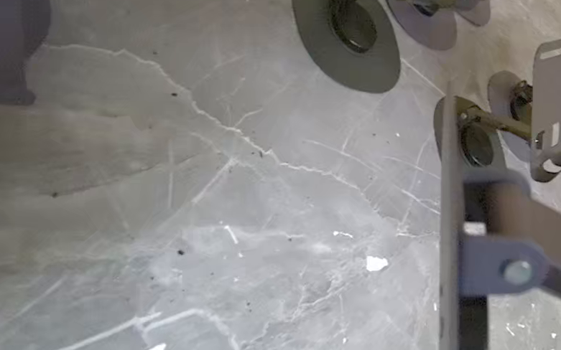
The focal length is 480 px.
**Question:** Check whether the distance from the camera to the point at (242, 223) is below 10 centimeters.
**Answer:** No

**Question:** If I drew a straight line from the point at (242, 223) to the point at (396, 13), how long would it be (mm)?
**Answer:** roughly 198 millimeters

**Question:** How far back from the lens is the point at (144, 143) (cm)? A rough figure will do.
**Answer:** 23 centimeters.

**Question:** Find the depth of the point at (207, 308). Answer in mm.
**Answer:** Around 216 millimeters.

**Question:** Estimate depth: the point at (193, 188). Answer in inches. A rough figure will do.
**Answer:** Its depth is about 9 inches.

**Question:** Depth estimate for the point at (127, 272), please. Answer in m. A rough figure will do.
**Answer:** Roughly 0.21 meters.

